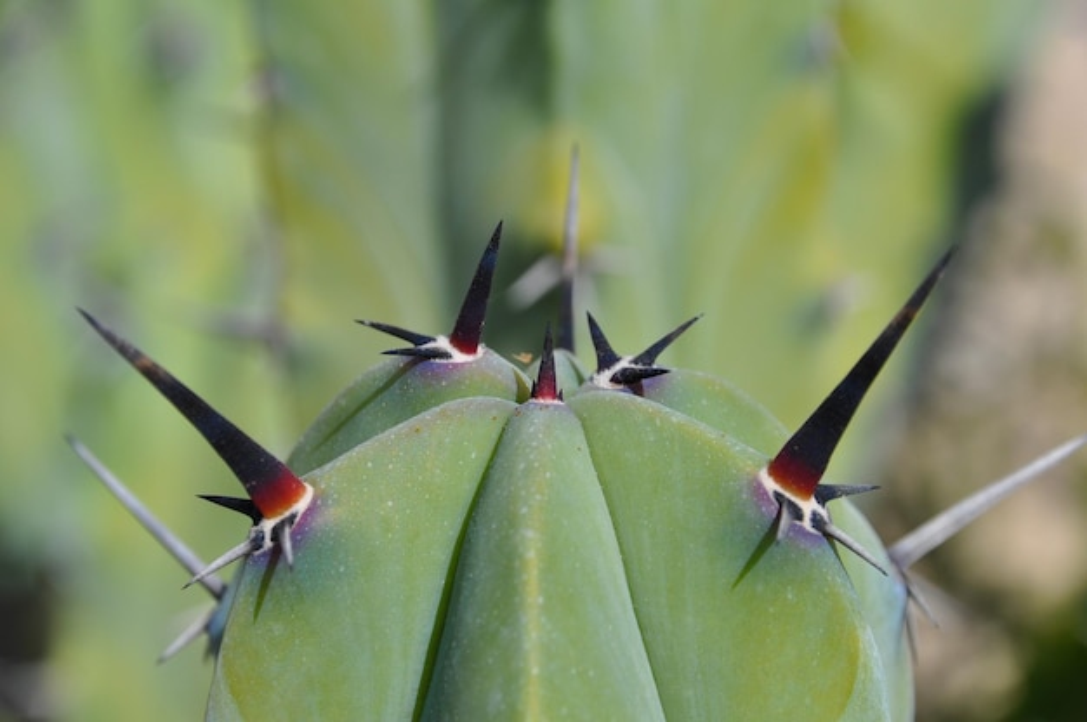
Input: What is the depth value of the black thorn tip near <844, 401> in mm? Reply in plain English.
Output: 189 mm.
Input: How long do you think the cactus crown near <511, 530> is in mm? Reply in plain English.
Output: Roughly 97 mm at its longest.
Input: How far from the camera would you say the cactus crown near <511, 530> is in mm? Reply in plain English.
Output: Somewhere near 181 mm.
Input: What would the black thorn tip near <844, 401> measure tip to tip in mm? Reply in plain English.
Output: 29 mm end to end.
